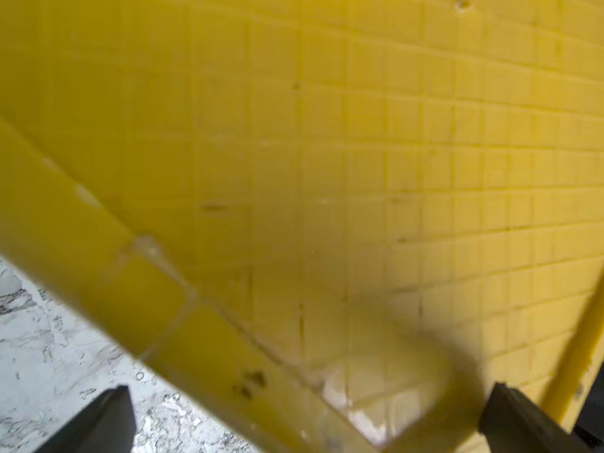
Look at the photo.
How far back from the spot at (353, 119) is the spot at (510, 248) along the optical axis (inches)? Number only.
1.0
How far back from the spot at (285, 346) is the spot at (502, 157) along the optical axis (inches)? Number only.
0.9
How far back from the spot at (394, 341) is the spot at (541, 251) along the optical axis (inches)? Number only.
0.8
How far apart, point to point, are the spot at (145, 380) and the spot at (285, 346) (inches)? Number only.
9.5
